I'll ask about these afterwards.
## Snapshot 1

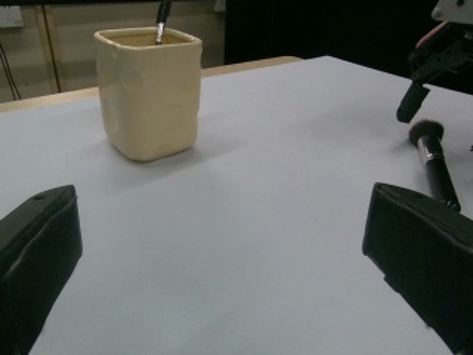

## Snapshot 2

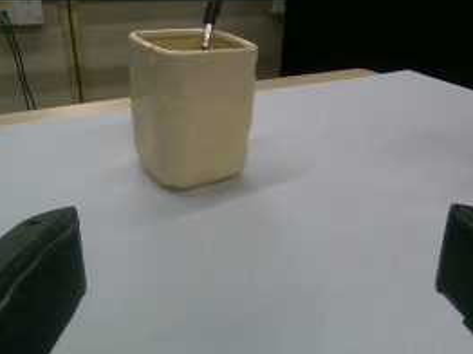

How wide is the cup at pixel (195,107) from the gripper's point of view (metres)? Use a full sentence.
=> The real-world width of the cup at pixel (195,107) is close to 0.094 meters.
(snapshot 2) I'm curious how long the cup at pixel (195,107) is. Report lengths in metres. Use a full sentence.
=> The estimated length of the cup at pixel (195,107) is 0.134 meters.
